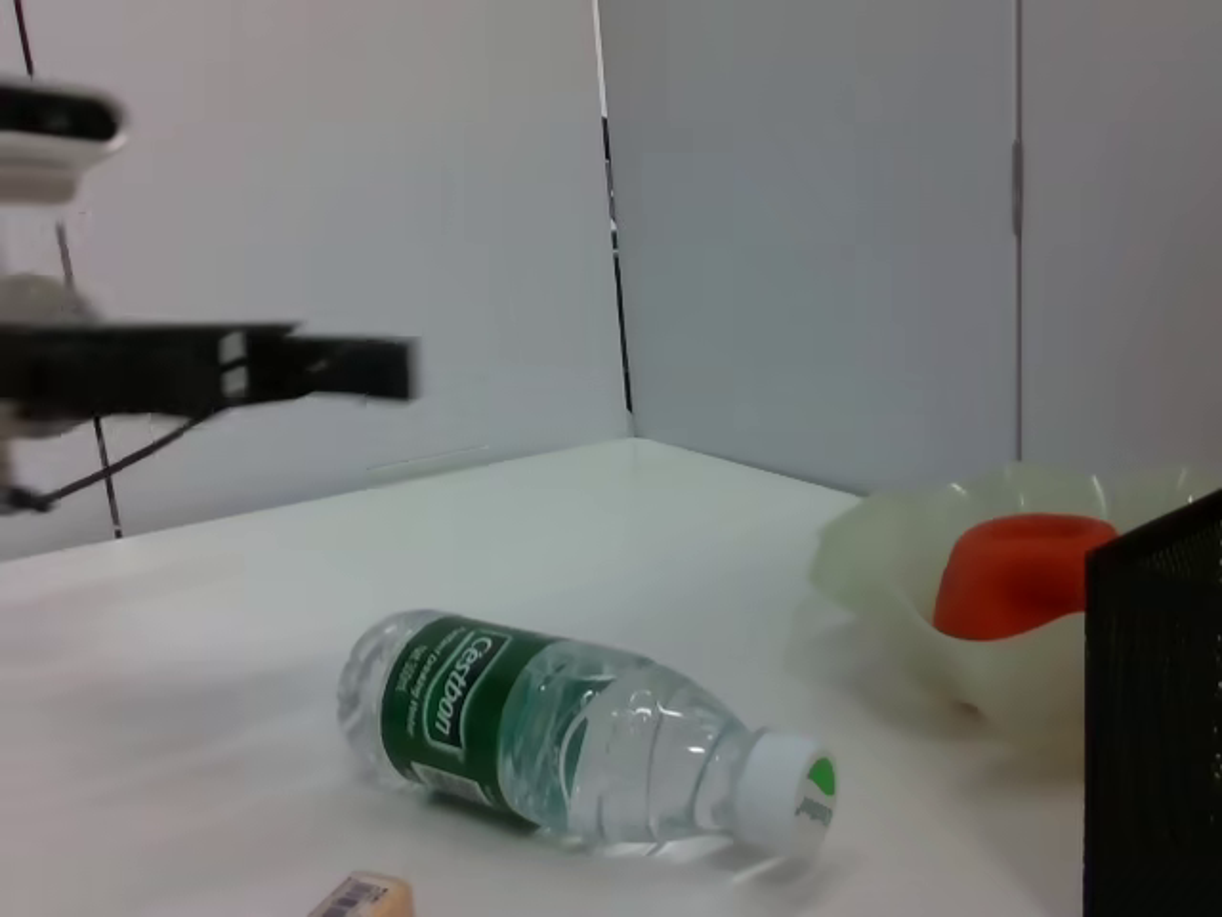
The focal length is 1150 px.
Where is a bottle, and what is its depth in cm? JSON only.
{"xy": [575, 734], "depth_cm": 35.2}
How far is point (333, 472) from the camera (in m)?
0.882
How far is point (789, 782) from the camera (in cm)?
32.5
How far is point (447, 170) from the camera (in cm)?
87.6
